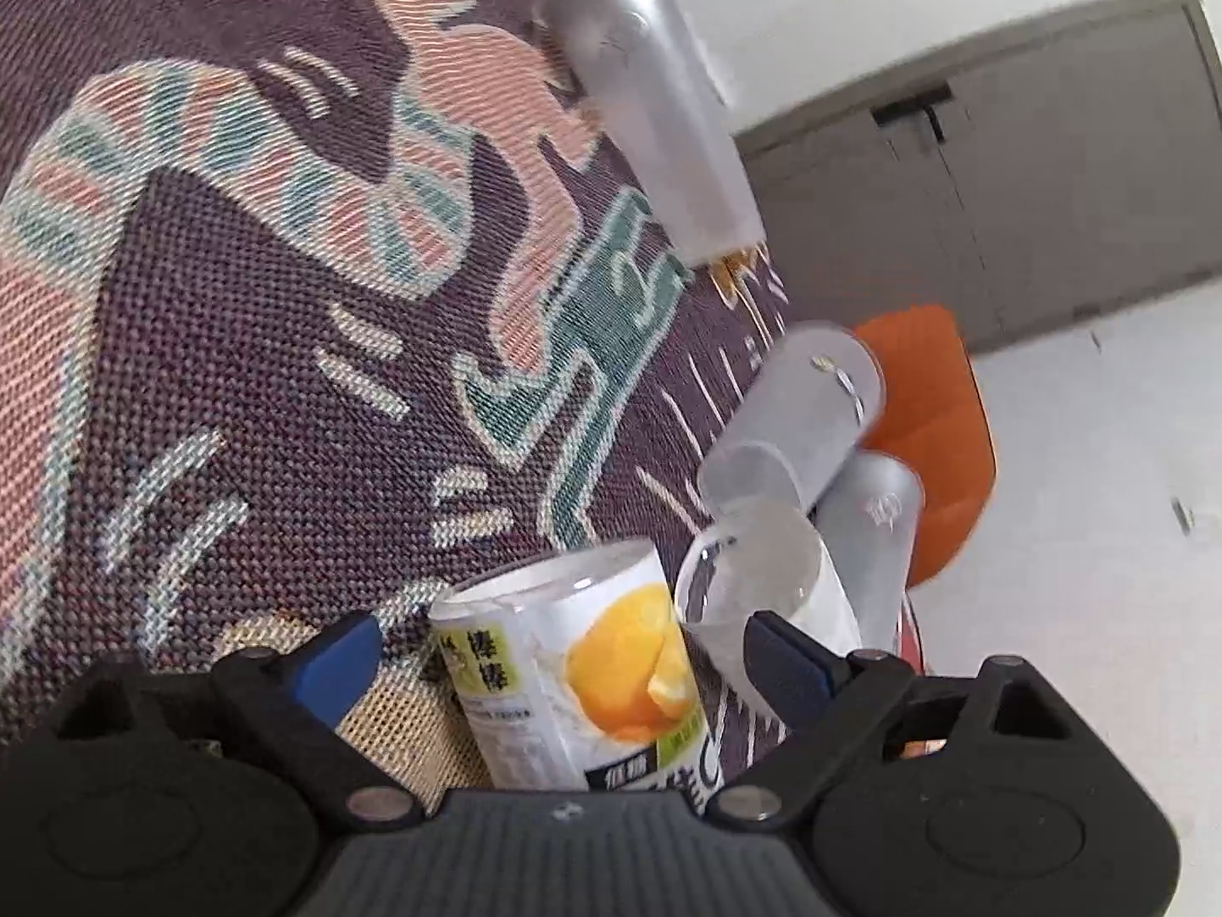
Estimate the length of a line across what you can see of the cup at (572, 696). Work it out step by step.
Actual size ≈ 5.5 cm
Edges: (470, 726), (689, 662)
Size in the image = sqrt((689 - 470)^2 + (726 - 662)^2) = 228 px
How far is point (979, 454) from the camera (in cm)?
86.1
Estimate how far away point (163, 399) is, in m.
0.121
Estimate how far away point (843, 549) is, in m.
0.370
